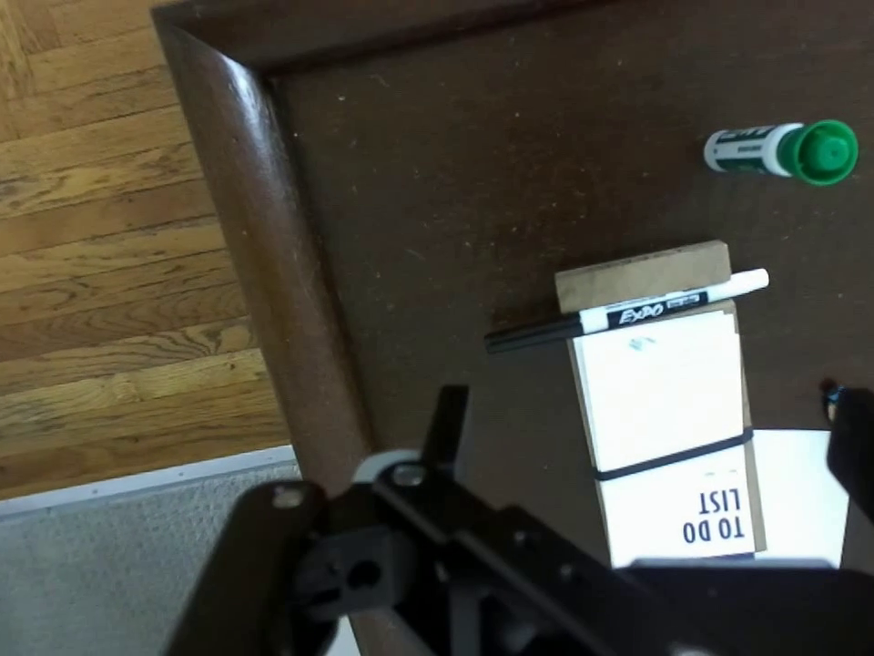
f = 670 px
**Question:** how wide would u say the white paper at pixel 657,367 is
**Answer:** Best guess: 75 mm.

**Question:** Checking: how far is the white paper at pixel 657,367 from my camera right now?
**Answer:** Looks like 316 mm.

